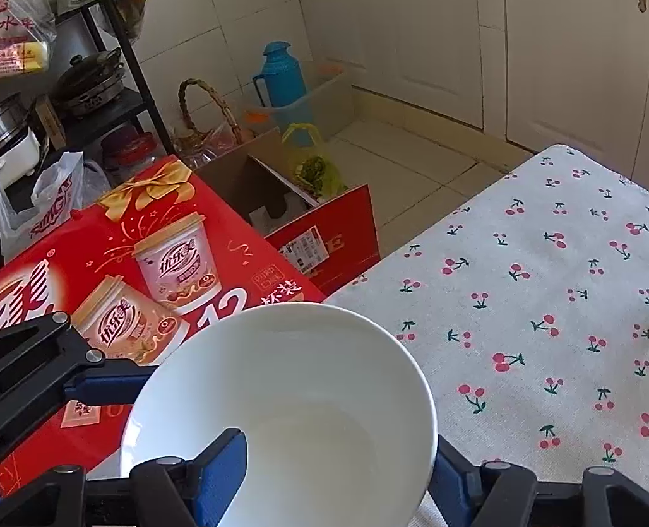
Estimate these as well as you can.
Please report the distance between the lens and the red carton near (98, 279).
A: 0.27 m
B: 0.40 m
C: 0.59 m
B
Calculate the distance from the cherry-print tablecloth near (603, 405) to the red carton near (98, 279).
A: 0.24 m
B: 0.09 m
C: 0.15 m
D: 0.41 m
D
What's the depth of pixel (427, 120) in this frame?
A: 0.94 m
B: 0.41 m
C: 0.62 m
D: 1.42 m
D
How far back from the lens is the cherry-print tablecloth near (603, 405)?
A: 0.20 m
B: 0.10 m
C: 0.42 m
A
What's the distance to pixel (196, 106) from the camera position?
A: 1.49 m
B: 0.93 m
A
